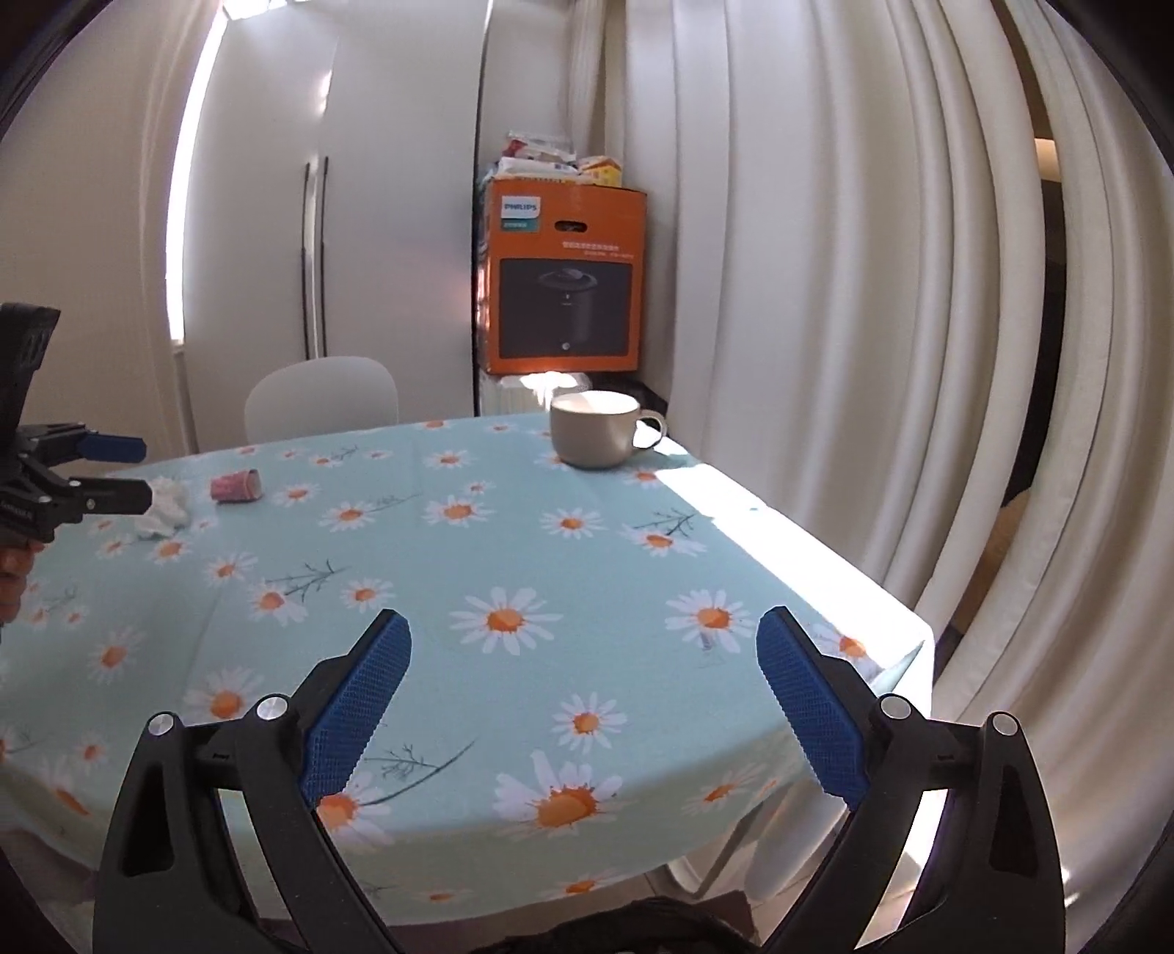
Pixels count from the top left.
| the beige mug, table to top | 69 millimetres. |
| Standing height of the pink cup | 29 millimetres. |
